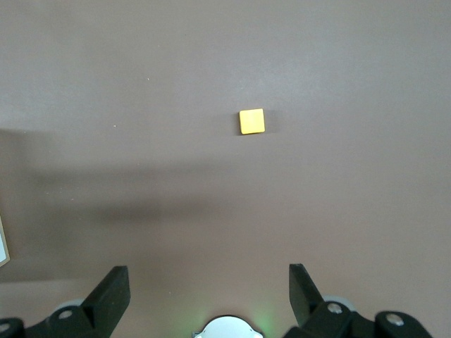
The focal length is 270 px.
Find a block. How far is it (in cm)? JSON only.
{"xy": [251, 119], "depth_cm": 59.8}
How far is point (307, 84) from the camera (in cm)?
62.0
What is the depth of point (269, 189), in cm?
66.8
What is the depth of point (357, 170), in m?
0.654
